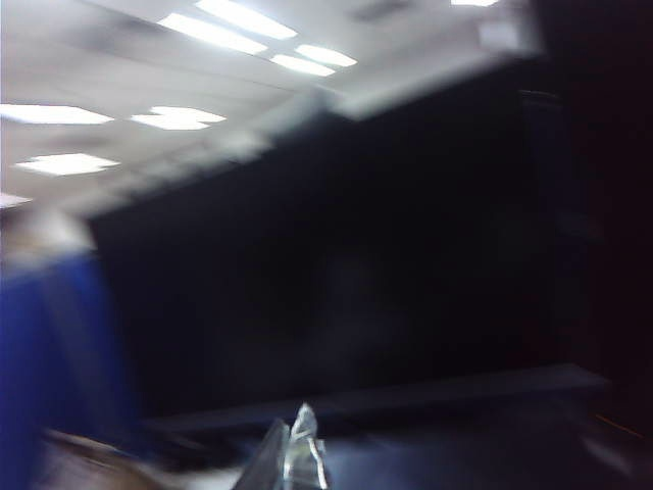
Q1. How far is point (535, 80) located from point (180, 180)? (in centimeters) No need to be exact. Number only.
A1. 44

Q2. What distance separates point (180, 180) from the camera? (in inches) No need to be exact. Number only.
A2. 24

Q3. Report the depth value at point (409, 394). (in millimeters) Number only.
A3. 568

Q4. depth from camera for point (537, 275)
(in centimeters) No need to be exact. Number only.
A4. 48

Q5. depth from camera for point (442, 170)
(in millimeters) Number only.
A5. 496

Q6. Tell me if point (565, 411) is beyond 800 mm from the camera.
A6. no

